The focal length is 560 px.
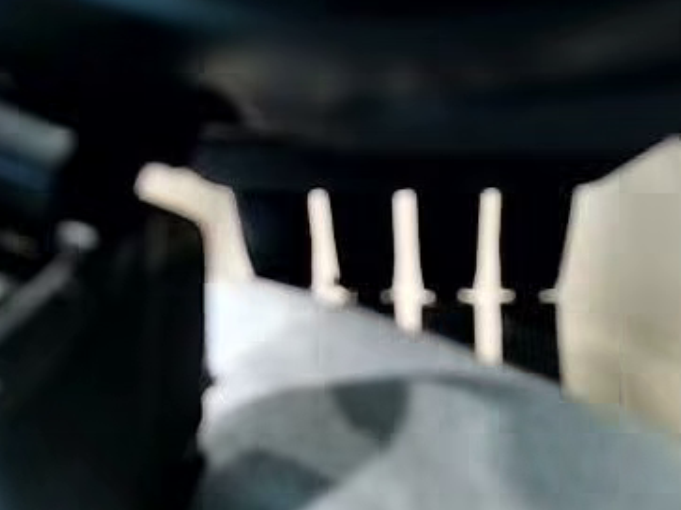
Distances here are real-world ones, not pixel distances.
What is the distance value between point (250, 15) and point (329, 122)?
0.02 m

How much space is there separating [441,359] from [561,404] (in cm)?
2.9

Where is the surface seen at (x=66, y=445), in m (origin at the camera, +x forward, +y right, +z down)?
(0.087, -0.038, 0.027)

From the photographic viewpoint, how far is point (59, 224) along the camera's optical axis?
81 mm

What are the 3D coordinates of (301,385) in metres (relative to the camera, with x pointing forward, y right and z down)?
(0.119, -0.008, 0.027)

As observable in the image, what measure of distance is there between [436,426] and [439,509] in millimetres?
17

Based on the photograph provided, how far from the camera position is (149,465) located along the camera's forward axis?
0.10 m

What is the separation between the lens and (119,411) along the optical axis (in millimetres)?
92

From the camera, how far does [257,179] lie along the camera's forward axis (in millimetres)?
90

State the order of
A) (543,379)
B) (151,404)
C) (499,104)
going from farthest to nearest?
1. (543,379)
2. (151,404)
3. (499,104)

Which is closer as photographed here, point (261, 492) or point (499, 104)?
point (499, 104)

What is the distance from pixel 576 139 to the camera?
0.08 metres

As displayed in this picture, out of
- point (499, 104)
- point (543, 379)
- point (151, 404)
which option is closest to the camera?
point (499, 104)

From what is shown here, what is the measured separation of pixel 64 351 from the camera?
0.08 metres

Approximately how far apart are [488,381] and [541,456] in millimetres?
20

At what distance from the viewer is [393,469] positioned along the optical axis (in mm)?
111

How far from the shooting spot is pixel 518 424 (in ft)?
0.38

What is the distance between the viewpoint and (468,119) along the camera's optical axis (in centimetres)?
7.2

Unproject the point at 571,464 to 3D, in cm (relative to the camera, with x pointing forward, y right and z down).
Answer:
(11.3, 4.9, 4.5)

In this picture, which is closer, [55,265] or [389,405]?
[55,265]

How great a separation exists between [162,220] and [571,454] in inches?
3.66

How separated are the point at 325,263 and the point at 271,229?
23 millimetres

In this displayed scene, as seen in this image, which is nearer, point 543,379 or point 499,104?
point 499,104
